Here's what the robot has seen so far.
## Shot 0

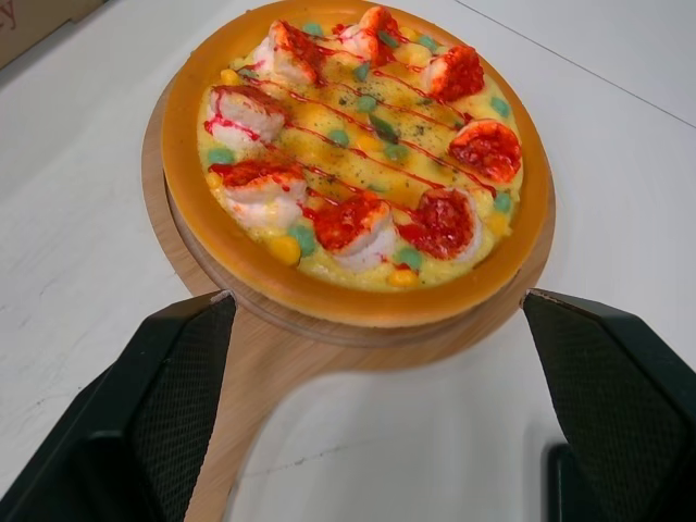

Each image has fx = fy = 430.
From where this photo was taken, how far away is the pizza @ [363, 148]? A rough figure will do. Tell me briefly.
Approximately 176mm.
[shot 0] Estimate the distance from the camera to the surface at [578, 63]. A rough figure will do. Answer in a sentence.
It's roughly 247mm from the lens.
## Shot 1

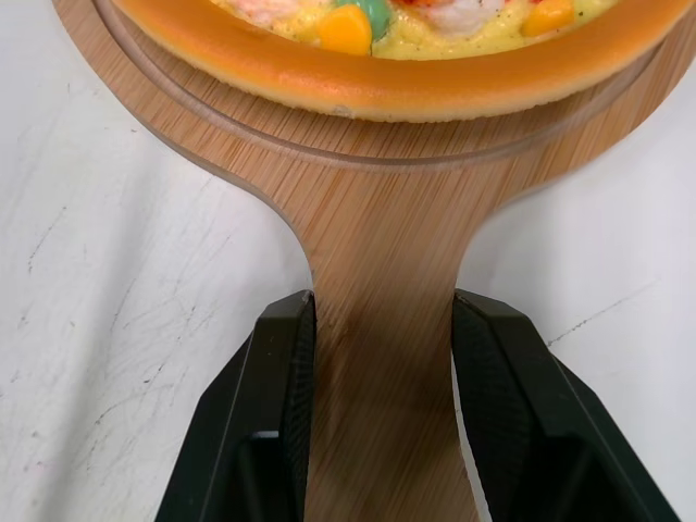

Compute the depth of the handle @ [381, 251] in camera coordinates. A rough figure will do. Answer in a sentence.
The camera is 96mm from the handle @ [381, 251].
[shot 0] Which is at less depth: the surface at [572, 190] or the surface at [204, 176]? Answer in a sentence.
The surface at [204, 176] is closer to the camera.
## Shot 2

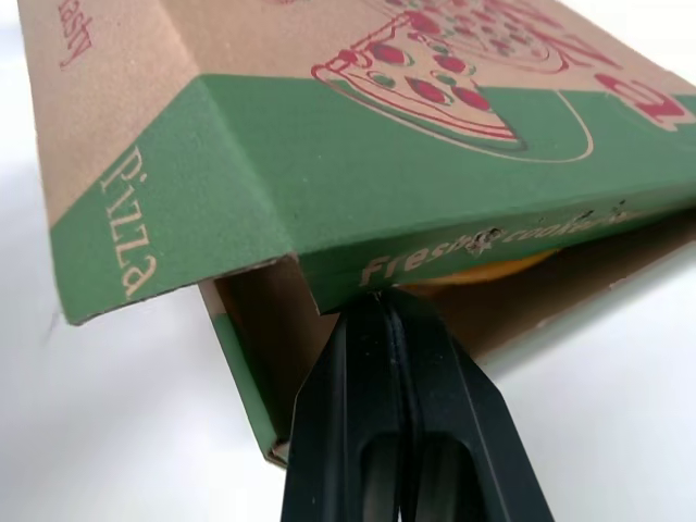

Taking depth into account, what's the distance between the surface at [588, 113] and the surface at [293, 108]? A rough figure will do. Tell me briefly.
98mm or so.
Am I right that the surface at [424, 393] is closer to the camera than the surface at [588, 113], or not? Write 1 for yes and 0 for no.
1
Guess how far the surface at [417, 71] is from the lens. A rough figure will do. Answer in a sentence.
Its depth is about 108mm.
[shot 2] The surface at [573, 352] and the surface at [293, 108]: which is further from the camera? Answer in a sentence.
The surface at [573, 352] sits farther back.
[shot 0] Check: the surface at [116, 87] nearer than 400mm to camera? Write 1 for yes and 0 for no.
1
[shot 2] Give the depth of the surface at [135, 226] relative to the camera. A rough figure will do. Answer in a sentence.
It's 69mm away.
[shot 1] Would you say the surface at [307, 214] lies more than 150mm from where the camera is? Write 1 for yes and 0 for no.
0
